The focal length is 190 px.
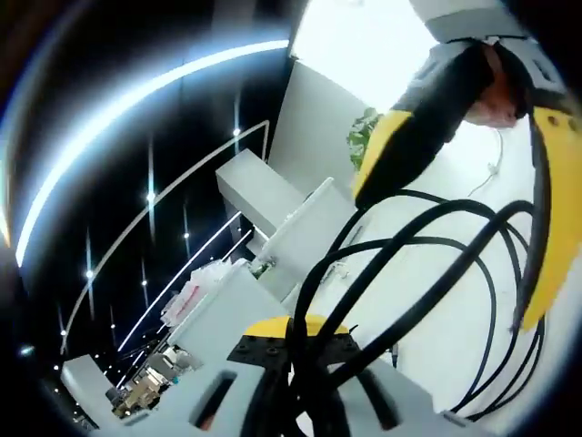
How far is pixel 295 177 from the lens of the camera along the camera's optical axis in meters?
4.283

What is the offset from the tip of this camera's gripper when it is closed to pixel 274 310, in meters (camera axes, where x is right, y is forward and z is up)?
(-0.078, 0.492, -0.263)

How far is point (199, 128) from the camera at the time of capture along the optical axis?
2223mm

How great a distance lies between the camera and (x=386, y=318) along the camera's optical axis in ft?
0.814

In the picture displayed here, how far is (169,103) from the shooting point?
151.5cm

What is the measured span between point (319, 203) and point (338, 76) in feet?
7.686

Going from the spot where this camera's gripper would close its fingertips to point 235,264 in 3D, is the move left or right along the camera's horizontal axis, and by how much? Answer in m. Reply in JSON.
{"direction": "left", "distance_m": 0.205}

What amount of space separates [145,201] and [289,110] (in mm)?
2854

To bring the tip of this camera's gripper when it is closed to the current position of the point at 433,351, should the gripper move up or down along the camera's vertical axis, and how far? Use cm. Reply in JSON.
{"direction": "down", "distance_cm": 9.0}

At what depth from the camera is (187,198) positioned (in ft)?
10.449

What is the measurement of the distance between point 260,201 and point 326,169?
55.18 inches

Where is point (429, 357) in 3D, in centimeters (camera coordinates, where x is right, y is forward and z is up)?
(14.2, 12.8, -14.6)

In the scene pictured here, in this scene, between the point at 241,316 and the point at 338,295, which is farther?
the point at 241,316

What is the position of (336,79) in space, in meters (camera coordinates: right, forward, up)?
(0.546, 2.066, 1.949)

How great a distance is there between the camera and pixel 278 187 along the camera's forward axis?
3.106 meters

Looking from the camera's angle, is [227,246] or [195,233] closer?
[195,233]

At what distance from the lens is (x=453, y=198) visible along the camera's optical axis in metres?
0.289

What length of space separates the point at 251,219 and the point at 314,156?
1663 millimetres

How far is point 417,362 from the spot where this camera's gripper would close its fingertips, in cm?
17.2

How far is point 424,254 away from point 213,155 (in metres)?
3.121

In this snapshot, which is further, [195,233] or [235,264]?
[195,233]

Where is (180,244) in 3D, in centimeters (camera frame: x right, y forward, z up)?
(-273.9, 387.0, -54.0)

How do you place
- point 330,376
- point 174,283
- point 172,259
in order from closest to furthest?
point 330,376
point 172,259
point 174,283

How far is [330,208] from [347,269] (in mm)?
278

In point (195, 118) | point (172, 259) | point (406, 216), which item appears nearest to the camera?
point (406, 216)

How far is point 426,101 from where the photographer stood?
56 mm

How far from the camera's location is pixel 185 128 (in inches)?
80.00
